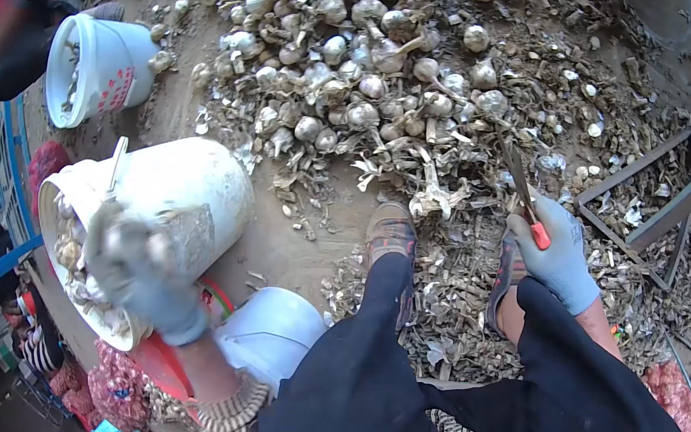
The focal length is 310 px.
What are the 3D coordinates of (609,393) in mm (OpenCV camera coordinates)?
(181, 131, 135)

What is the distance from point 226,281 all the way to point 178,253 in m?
0.347

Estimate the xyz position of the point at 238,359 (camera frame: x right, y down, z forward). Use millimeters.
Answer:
(-193, 250, 487)

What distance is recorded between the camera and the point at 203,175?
536mm

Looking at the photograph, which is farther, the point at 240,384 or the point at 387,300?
the point at 240,384

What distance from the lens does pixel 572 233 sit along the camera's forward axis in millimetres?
287

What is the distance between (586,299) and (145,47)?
0.984 metres

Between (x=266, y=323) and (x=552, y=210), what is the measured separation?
0.536m

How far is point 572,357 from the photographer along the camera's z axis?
7.92 inches

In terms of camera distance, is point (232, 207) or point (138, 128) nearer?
point (232, 207)

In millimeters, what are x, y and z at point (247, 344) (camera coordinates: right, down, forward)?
(-186, 236, 528)

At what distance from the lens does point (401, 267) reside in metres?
0.376

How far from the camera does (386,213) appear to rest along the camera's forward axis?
554 mm

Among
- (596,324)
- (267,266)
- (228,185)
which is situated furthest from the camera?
(267,266)

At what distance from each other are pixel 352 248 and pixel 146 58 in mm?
676

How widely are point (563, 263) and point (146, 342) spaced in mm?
930

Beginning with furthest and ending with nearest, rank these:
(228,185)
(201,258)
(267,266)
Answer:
1. (267,266)
2. (228,185)
3. (201,258)

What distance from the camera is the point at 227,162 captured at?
0.605m

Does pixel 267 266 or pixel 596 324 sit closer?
pixel 596 324

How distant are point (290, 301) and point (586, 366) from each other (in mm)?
629

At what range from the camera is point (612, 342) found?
10.20 inches

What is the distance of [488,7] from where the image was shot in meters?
0.386

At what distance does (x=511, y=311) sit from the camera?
0.454 meters
